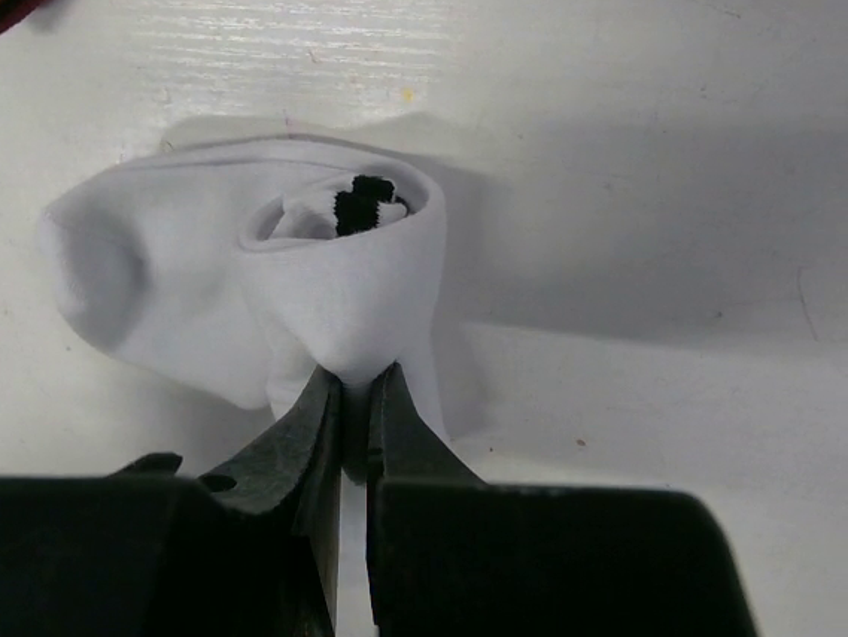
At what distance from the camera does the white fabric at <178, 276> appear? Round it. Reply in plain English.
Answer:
The camera sees the white fabric at <178, 276> at a depth of 17 centimetres.
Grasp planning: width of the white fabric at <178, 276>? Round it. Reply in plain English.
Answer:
Width-wise, the white fabric at <178, 276> comes in at 10 centimetres.
